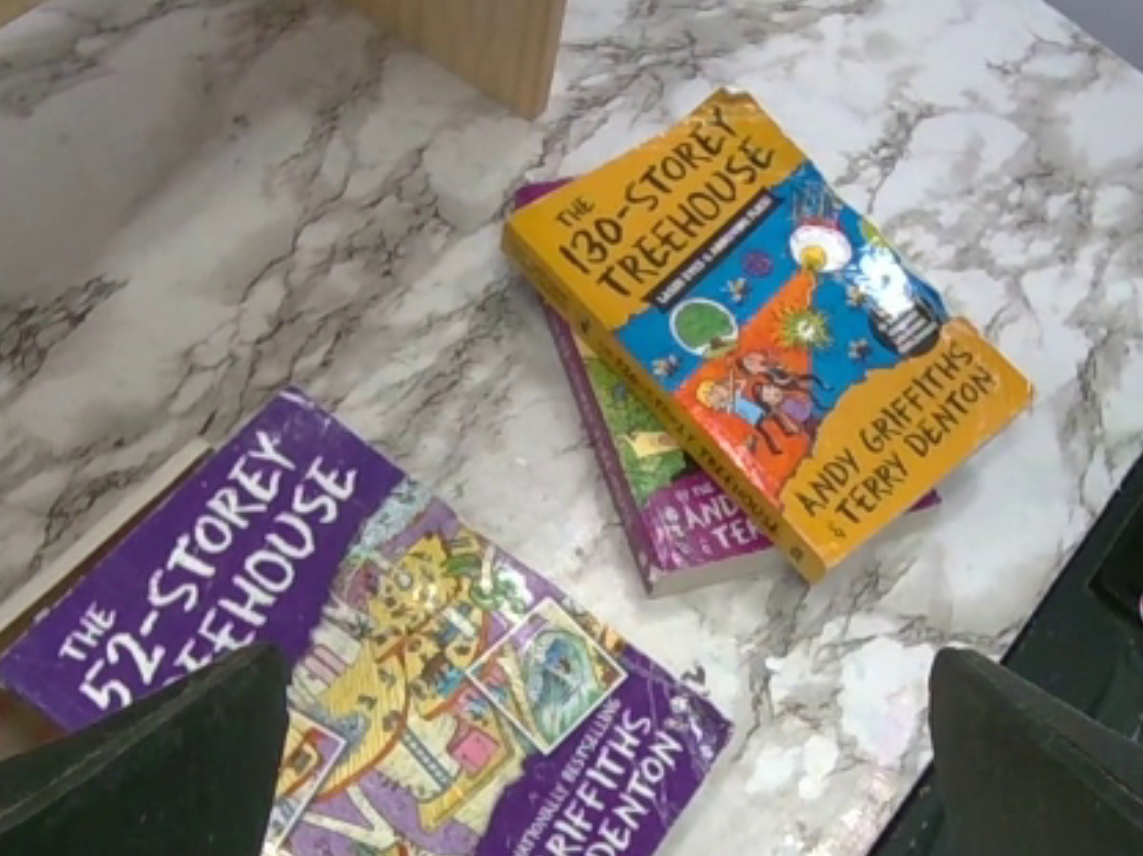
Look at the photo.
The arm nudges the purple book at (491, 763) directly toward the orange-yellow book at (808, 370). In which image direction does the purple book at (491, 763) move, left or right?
Right
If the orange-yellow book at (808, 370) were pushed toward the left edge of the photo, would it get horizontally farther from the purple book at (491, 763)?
No
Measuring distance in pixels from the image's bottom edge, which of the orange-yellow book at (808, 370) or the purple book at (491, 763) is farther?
The orange-yellow book
